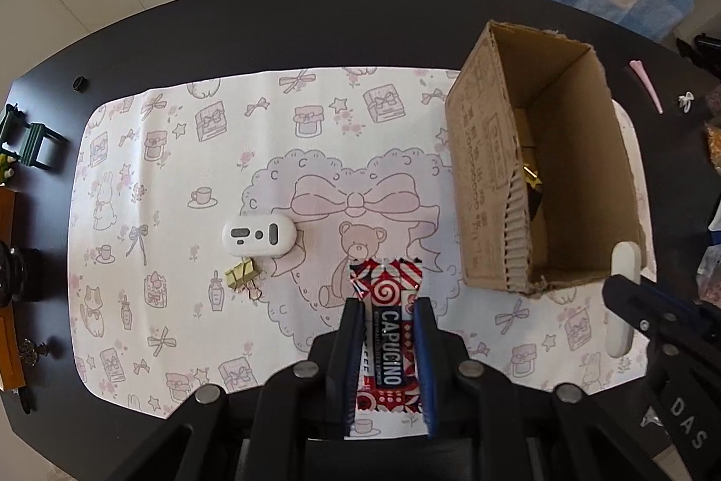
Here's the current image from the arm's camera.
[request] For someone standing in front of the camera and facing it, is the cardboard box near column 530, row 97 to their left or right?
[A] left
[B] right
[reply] [A]
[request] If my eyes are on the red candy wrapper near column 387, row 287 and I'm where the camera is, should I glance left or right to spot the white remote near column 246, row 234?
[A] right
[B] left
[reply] [B]
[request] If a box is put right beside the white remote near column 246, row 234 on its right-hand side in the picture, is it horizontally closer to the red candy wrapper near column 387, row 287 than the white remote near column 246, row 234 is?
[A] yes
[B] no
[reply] [A]
